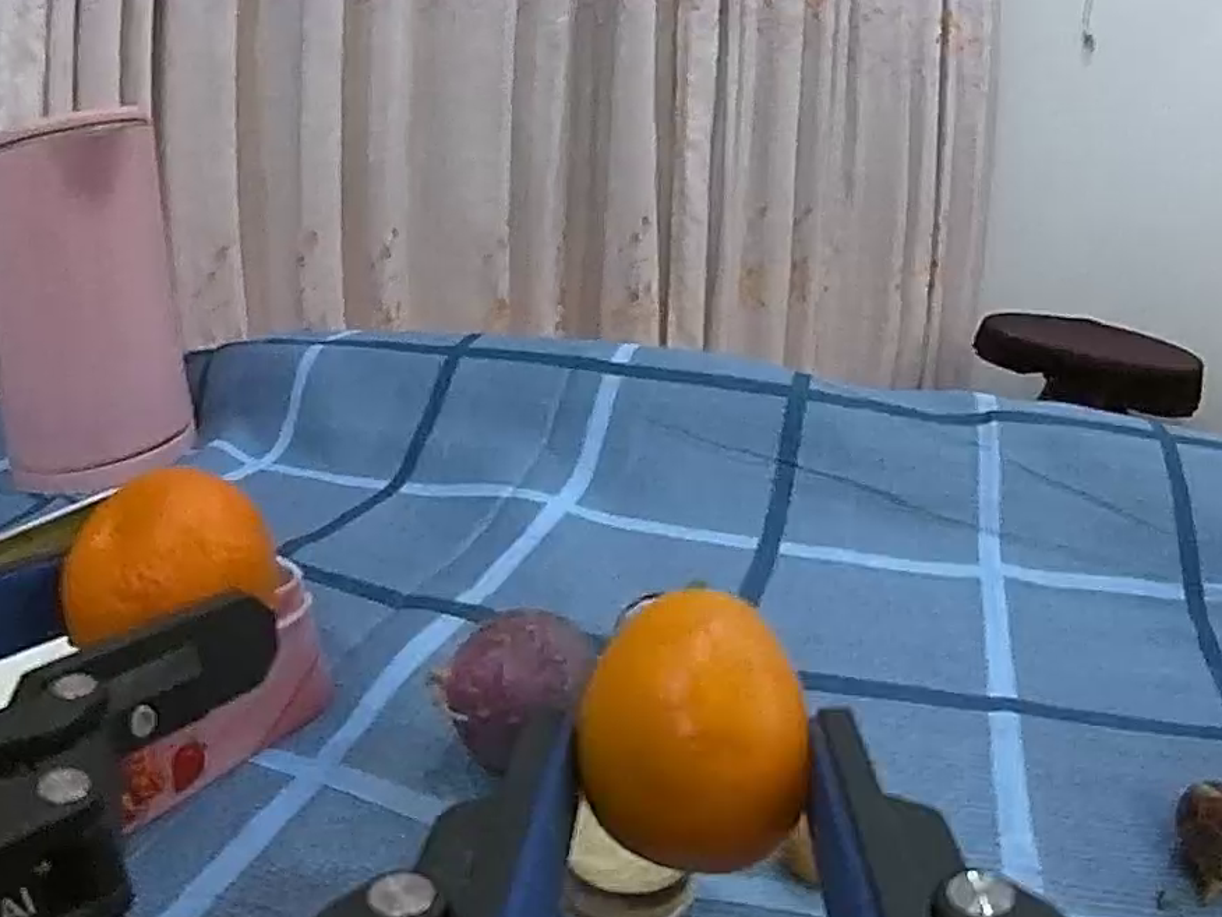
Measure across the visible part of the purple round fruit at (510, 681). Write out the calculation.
Physical size ≈ 4.6 cm
Endpoints: (455, 726), (578, 628)
Size in the image = sqrt((578 - 455)^2 + (726 - 628)^2) = 157 px
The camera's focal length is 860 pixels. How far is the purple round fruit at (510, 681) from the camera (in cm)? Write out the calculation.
Depth = focal length * physical size / size in the image = 860 * 4.6 / 157 = 25.2 cm
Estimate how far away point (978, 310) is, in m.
2.52
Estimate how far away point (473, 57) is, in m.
1.19
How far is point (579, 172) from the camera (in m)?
1.44
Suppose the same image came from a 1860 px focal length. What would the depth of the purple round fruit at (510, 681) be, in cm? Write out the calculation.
Depth = focal length * physical size / size in the image = 1860 * 4.6 / 157 = 54.5 cm
